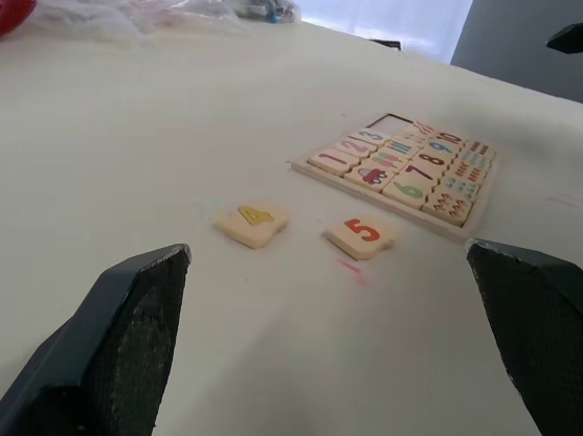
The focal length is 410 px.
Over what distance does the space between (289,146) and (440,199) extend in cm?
11.5

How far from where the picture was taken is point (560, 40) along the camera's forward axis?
1.360 feet

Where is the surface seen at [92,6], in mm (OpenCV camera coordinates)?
(-223, -237, 452)

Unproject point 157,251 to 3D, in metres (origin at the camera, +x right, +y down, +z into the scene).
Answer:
(-0.031, 0.008, 0.094)

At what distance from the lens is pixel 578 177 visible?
0.39m

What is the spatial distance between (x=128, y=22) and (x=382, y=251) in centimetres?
44.6

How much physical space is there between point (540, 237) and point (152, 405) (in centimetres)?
27.5

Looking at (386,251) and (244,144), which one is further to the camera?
(244,144)

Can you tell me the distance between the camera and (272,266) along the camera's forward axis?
0.20 m

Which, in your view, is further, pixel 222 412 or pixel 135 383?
pixel 222 412

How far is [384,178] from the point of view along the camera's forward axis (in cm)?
29.2

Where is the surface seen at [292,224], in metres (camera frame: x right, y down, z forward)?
(0.000, 0.003, 0.228)

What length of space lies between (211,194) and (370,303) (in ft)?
0.35

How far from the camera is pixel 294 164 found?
0.29 m

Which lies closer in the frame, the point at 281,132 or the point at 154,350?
the point at 154,350

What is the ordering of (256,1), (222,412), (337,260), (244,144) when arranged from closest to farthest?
(222,412)
(337,260)
(244,144)
(256,1)

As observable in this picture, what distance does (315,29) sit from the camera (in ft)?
2.68

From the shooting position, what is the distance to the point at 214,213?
0.22m

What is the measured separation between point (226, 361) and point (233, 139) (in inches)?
7.57

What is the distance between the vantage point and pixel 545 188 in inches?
13.76

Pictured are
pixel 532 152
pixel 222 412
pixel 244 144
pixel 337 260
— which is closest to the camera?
pixel 222 412

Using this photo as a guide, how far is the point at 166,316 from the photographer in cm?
8.6
